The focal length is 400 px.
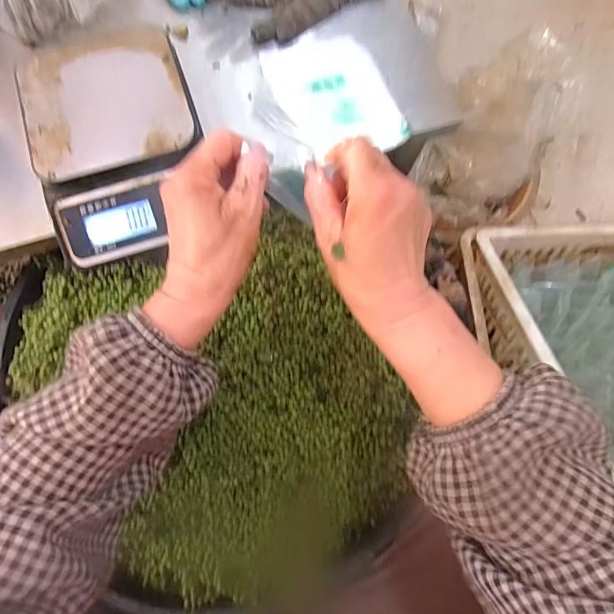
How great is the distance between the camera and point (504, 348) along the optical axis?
56.5cm

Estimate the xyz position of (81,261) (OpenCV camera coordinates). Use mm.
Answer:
(-206, -42, 353)

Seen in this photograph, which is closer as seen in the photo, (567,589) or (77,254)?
(567,589)

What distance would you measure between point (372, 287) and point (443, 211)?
20.55 inches

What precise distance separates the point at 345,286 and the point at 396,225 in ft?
0.157

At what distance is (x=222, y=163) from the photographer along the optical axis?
253mm

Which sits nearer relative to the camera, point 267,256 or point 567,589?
point 567,589

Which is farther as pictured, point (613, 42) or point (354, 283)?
point (613, 42)

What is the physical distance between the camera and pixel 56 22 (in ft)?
1.399

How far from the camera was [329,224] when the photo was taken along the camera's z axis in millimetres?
258

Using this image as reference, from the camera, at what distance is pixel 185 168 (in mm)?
237

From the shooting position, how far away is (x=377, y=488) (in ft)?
1.238

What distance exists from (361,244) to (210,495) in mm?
273

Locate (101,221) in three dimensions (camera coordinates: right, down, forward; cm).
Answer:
(-18.8, -7.8, 35.6)

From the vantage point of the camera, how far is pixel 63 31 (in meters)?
0.441

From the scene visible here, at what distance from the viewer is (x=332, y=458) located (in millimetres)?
363

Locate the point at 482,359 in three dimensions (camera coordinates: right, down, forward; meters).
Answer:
(0.108, 0.032, 0.260)

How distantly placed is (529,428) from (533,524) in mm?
50

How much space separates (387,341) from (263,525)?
23.0cm

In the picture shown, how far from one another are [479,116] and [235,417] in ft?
2.147

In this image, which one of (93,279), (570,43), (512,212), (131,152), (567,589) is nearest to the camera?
(567,589)

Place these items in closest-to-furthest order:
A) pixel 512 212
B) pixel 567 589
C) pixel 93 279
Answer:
pixel 567 589, pixel 93 279, pixel 512 212

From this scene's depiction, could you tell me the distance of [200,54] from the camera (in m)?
0.442
